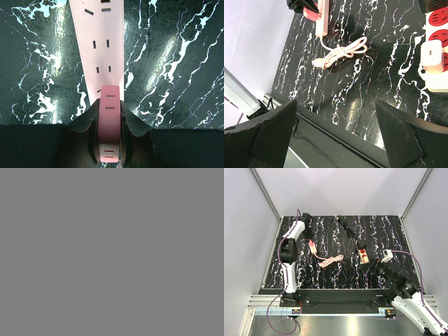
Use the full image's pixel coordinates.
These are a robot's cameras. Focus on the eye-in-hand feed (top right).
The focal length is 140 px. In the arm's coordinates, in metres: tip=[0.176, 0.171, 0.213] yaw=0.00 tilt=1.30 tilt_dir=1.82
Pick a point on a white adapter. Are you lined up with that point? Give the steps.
White adapter: at (430, 52)
Where the gripper would land, going straight down: (399, 117)
Error right in the image ≈ 0.085 m
Error up in the image ≈ 0.086 m
Image right, in the arm's axes = (cos(yaw), sin(yaw)) = (cos(0.00), sin(0.00)) = (1.000, 0.000)
Image up, in the arm's axes = (-sin(yaw), cos(yaw)) = (0.000, 1.000)
Move = error right * image right + error up * image up = 0.085 * (1.000, 0.000) + 0.086 * (0.000, 1.000) = (0.085, 0.086) m
New position = tip + move = (0.176, 0.171) + (0.085, 0.086) = (0.261, 0.257) m
Distance to move = sqrt(0.085^2 + 0.086^2) = 0.121 m
Lined up (within 0.02 m)? 0.121 >= 0.02, so no
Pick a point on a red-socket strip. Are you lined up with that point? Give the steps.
Red-socket strip: at (438, 34)
Where the gripper would land, going straight down: (399, 117)
Error right in the image ≈ 0.101 m
Error up in the image ≈ 0.138 m
Image right, in the arm's axes = (cos(yaw), sin(yaw)) = (cos(0.00), sin(0.00)) = (1.000, 0.000)
Image up, in the arm's axes = (-sin(yaw), cos(yaw)) = (0.000, 1.000)
Move = error right * image right + error up * image up = 0.101 * (1.000, 0.000) + 0.138 * (0.000, 1.000) = (0.101, 0.138) m
New position = tip + move = (0.176, 0.171) + (0.101, 0.138) = (0.277, 0.309) m
Distance to move = sqrt(0.101^2 + 0.138^2) = 0.171 m
Lined up (within 0.02 m)? 0.171 >= 0.02, so no
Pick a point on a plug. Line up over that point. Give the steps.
Plug: at (317, 62)
Where the gripper would land, going straight down: (399, 117)
Error right in the image ≈ -0.218 m
Error up in the image ≈ 0.190 m
Image right, in the arm's axes = (cos(yaw), sin(yaw)) = (cos(0.00), sin(0.00)) = (1.000, 0.000)
Image up, in the arm's axes = (-sin(yaw), cos(yaw)) = (0.000, 1.000)
Move = error right * image right + error up * image up = -0.218 * (1.000, 0.000) + 0.190 * (0.000, 1.000) = (-0.218, 0.190) m
New position = tip + move = (0.176, 0.171) + (-0.218, 0.190) = (-0.042, 0.361) m
Distance to move = sqrt((-0.218)^2 + 0.190^2) = 0.289 m
Lined up already (within 0.02 m)? 0.289 >= 0.02, so no
